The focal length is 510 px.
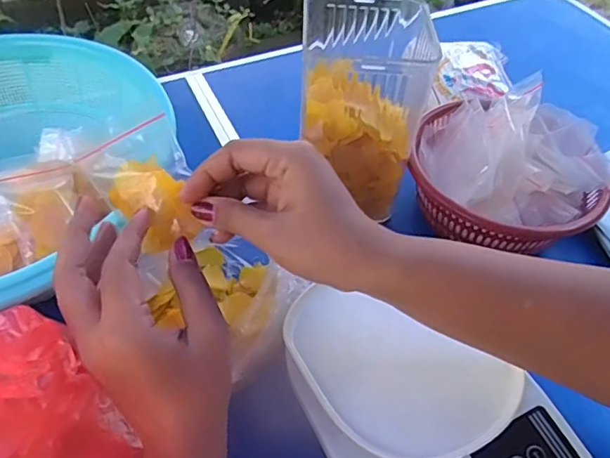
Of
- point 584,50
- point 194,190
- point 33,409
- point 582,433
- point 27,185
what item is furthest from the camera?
point 584,50

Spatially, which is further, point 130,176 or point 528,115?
point 528,115

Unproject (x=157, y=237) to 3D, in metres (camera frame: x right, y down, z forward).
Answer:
(-0.093, 0.006, 0.325)

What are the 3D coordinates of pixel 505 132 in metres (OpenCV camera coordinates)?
(0.171, -0.083, 0.440)

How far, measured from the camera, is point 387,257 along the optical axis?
0.297m

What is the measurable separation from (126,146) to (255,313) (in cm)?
15.1

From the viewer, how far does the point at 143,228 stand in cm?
30.5

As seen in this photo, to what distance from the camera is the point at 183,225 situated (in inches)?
12.98

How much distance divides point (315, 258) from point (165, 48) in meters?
1.087

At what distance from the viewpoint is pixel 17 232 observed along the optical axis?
0.380 metres

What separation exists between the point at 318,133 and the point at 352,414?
218mm

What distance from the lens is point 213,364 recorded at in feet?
0.948

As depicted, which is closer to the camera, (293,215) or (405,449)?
(293,215)

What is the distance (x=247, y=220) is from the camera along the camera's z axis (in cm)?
30.2

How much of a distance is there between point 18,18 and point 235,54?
721 millimetres

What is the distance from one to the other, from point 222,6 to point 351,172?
1.049m

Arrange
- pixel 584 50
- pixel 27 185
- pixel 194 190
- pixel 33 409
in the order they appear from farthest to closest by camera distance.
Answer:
pixel 584 50
pixel 27 185
pixel 194 190
pixel 33 409

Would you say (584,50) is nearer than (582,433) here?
No

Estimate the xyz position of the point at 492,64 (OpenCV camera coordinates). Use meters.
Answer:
(0.227, -0.198, 0.622)

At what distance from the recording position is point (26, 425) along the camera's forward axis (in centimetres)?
26.9

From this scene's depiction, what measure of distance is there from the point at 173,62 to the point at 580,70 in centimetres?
90.6

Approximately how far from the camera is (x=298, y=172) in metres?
0.298

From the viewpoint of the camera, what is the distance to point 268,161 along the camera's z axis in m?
0.300
